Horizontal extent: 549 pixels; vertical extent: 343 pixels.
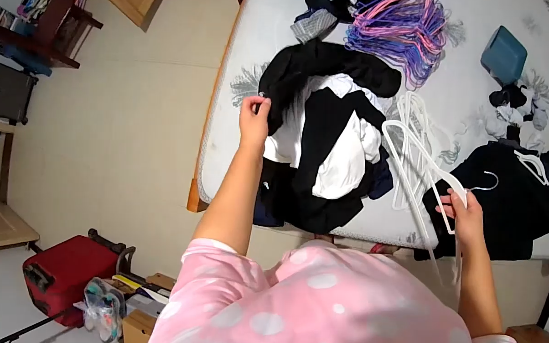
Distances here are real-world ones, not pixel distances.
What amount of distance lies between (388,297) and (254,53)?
0.91 meters

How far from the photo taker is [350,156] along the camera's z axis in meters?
0.75

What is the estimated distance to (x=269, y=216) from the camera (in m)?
0.91

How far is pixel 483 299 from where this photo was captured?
35.5cm

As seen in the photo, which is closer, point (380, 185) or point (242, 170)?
point (242, 170)

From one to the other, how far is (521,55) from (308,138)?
98.9cm

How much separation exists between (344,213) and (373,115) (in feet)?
1.06

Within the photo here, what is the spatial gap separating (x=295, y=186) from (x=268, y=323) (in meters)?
0.59

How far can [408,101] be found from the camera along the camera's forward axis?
87.2 centimetres

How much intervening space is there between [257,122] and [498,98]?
36.69 inches

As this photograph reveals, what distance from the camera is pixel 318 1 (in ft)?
2.91

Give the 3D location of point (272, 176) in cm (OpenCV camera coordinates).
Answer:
(-0.6, 1.5, 83.8)

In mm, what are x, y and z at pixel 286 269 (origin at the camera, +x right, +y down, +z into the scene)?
(18, 167, 456)

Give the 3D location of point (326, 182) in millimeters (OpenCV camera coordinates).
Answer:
(145, 31, 779)

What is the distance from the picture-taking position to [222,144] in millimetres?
960

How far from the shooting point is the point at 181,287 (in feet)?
1.03

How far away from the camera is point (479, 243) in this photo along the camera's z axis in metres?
0.39

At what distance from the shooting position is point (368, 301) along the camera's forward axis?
285 millimetres

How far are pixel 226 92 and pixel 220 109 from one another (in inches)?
2.56

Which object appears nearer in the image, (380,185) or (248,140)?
(248,140)

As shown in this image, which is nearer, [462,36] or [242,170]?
[242,170]
